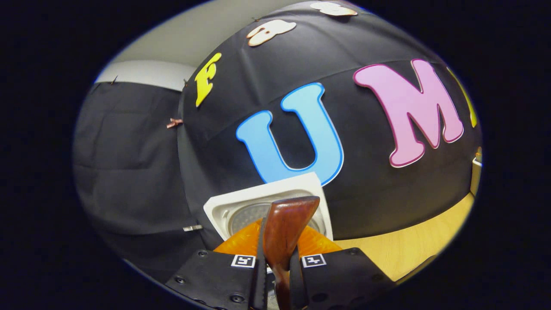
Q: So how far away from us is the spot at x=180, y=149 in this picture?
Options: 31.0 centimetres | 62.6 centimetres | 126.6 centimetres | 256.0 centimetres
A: 62.6 centimetres
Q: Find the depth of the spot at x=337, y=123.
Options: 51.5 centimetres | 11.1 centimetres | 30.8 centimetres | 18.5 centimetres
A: 30.8 centimetres
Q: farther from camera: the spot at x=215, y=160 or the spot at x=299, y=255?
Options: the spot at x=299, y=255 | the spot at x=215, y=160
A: the spot at x=215, y=160
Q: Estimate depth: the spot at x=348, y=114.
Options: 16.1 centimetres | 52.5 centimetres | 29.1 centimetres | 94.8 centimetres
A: 29.1 centimetres
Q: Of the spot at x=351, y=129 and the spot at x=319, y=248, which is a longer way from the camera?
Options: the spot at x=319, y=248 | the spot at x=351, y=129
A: the spot at x=351, y=129
